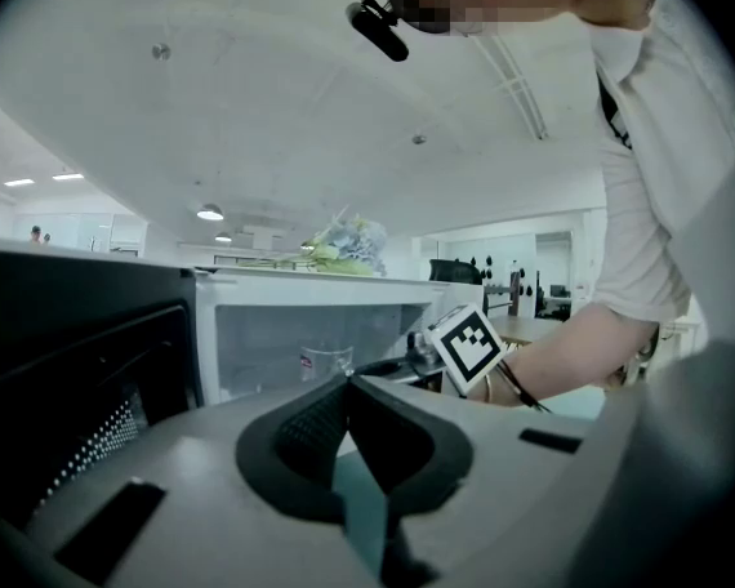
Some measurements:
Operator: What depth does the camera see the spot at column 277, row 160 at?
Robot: roughly 3.07 metres
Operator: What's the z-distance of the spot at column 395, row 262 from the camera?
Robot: roughly 5.19 metres
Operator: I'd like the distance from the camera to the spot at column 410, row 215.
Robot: roughly 4.30 metres
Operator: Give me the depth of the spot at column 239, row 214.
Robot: roughly 4.89 metres
